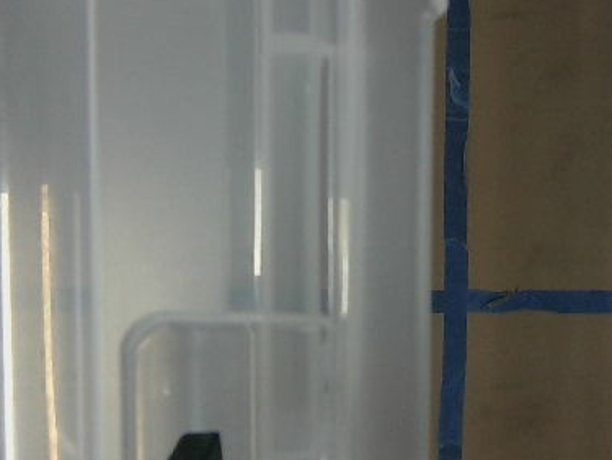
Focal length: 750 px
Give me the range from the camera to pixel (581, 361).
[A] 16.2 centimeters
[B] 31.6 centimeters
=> [B] 31.6 centimeters
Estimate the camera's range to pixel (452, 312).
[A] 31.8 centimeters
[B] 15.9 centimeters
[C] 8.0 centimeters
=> [A] 31.8 centimeters
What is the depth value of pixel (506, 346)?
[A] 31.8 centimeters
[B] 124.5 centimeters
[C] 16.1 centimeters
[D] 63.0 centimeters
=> [A] 31.8 centimeters
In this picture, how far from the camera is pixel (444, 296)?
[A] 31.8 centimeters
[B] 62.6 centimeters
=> [A] 31.8 centimeters
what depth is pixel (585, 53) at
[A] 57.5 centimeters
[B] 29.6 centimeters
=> [B] 29.6 centimeters
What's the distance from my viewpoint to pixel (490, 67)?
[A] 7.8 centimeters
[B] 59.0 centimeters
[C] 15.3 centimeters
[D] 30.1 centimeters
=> [D] 30.1 centimeters
